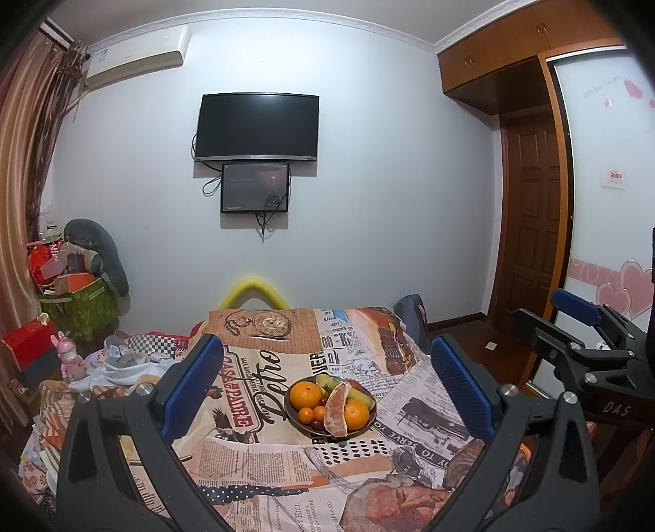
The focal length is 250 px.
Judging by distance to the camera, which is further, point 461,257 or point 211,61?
point 461,257

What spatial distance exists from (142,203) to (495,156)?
2834 millimetres

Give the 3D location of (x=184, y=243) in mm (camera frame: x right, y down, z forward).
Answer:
(-865, -120, 1340)

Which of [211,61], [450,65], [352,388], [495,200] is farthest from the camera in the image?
[495,200]

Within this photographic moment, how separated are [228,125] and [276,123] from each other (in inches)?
10.93

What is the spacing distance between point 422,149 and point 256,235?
1.31 meters

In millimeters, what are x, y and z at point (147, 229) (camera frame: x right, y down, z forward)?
(-1114, -210, 1247)

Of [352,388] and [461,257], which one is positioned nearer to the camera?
[352,388]

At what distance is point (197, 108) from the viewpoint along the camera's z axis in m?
1.18

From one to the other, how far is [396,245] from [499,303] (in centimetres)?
123.2

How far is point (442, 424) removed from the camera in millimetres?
409

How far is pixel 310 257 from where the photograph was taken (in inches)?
61.90

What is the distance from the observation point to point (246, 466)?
29.6 centimetres

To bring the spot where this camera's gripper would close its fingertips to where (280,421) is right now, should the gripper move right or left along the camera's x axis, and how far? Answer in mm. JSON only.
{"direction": "left", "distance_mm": 93}

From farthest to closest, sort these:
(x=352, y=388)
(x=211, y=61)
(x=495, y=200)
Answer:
(x=495, y=200) → (x=211, y=61) → (x=352, y=388)

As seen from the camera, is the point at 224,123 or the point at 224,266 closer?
the point at 224,123

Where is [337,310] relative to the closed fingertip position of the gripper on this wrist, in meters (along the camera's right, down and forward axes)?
(0.034, 0.134, 0.758)

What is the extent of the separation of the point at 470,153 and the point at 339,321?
6.122ft

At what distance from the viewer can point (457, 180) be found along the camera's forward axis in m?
1.75

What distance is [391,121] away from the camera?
1516mm

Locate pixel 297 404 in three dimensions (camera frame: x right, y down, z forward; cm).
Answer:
(-6.0, 27.4, 43.3)

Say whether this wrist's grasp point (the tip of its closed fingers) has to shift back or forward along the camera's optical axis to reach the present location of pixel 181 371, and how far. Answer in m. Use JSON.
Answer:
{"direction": "back", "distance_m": 0.052}

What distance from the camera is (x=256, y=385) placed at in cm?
51.9

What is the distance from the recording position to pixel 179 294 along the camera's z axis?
1.38 meters

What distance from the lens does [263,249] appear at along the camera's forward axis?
148.3cm

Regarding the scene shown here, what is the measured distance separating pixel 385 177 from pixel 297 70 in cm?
95.0

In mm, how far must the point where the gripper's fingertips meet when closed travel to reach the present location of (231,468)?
366
